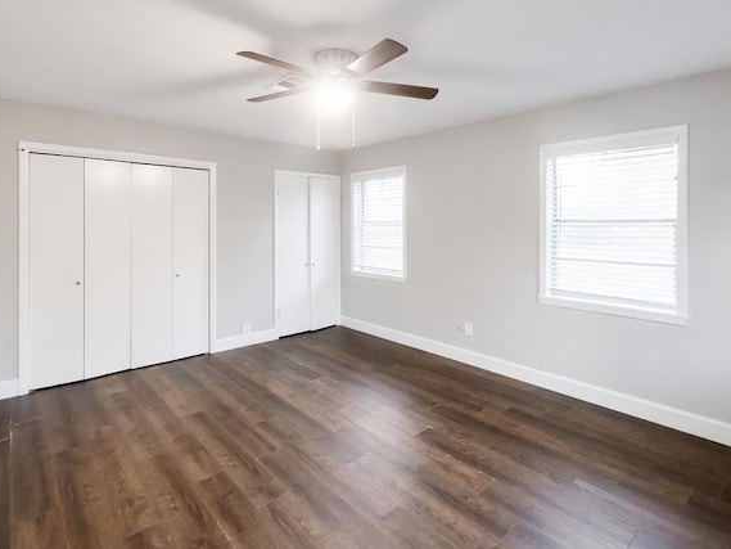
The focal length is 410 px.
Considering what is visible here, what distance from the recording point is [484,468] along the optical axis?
2478 mm

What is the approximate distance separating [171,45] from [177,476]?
8.27 feet

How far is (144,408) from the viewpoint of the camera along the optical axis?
3.23m

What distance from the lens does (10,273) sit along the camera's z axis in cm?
335

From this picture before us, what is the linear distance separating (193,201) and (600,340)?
4.13 metres

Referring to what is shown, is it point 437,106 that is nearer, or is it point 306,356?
point 437,106

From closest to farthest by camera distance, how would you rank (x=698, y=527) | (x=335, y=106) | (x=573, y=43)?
1. (x=698, y=527)
2. (x=573, y=43)
3. (x=335, y=106)

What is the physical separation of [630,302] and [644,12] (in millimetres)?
2047

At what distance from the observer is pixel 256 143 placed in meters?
4.88

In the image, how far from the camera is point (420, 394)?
11.8 ft

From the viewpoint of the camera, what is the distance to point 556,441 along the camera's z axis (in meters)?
2.83

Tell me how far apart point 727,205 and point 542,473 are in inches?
84.5

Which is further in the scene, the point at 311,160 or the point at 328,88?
the point at 311,160

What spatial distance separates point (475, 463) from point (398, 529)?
764 mm

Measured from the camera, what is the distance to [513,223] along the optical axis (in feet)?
12.9

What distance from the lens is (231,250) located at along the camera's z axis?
15.6ft

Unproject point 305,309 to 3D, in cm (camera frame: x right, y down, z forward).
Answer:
(-83, 47, 556)

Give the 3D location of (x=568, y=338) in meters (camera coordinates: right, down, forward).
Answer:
(1.75, 0.56, 3.62)

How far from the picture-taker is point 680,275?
3000 millimetres

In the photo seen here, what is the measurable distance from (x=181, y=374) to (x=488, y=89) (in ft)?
12.3

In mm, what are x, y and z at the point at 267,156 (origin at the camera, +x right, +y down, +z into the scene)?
(-1207, -1452, 5005)

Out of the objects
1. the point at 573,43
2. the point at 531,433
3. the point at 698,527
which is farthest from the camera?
the point at 531,433

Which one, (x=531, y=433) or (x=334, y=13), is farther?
(x=531, y=433)
